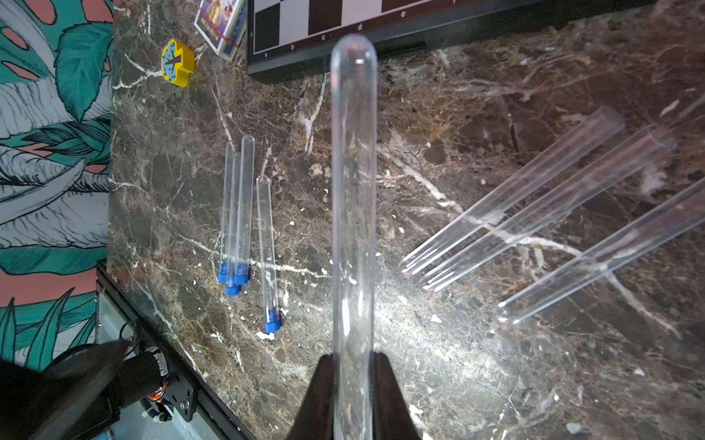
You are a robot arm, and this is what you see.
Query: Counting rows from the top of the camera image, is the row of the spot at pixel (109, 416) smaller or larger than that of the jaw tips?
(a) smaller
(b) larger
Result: b
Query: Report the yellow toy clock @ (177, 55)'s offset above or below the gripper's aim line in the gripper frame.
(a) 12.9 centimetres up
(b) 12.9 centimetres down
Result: a
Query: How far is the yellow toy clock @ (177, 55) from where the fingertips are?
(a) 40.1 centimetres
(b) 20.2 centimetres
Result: a
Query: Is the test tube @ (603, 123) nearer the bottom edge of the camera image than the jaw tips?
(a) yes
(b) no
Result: b
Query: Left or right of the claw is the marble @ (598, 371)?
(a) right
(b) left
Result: a
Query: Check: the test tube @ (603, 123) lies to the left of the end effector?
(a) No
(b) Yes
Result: a
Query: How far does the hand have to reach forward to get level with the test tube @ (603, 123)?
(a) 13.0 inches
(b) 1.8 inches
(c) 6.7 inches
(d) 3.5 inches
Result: d
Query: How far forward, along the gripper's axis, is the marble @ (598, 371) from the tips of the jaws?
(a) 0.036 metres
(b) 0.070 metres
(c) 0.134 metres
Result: a
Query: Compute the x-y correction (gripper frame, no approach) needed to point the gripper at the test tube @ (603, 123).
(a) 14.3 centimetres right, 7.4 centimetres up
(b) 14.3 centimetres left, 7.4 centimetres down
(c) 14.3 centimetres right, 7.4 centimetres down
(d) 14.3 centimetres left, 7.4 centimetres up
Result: a
